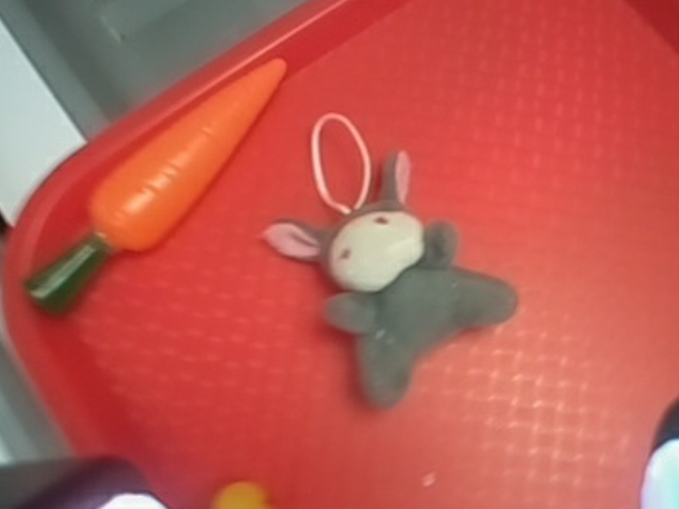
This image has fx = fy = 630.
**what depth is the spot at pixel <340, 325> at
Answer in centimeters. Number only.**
19.7

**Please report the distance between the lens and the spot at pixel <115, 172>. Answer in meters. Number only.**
0.229

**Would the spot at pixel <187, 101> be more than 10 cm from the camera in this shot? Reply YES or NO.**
YES

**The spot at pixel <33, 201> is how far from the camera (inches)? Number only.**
9.3

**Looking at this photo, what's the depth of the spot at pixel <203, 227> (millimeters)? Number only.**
243

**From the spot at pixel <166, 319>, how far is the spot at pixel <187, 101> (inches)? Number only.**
3.2

